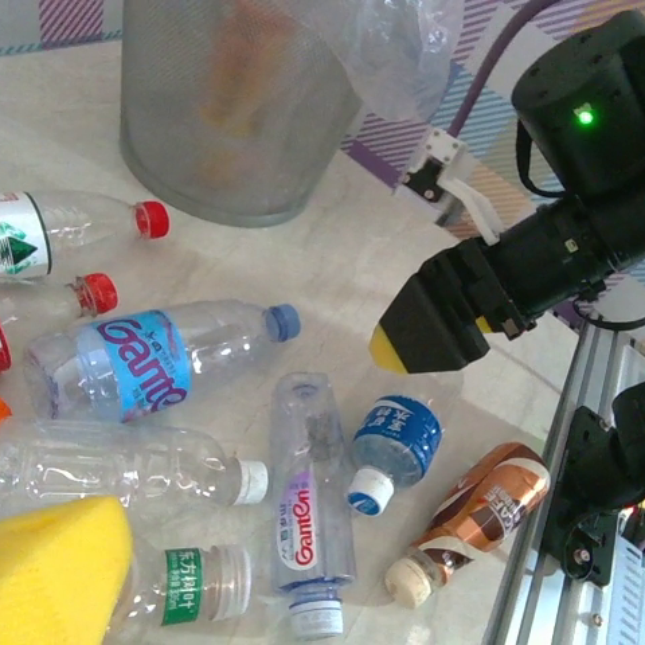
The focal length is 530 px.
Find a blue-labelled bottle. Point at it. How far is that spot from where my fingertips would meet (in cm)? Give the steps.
Where the fingertips would meet: pixel (393, 524), depth ≈ 9.3 cm
Blue-labelled bottle: pixel (401, 433), depth ≈ 40.2 cm
Forward = object depth - fingertip depth = 40.2 - 9.3 = 30.9 cm
Right of the fingertips ≈ 0.9 cm
Down from the fingertips ≈ 4.8 cm
Distance = √(forward² + right² + down²) = √(30.9² + 0.9² + 4.8²) = 31.3 cm
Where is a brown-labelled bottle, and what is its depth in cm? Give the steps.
Pixel: (505, 487)
Edge pixels: (394, 598), (536, 455)
Span in pixels = √((536 - 394)² + (598 - 455)²) = 202 px
Physical span ≈ 16.4 cm
Depth = focal length × physical span / span in pixels = 530 × 16.4 / 202 = 43.0 cm
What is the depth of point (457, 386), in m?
0.553
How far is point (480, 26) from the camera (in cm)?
65.1
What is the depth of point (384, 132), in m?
0.780
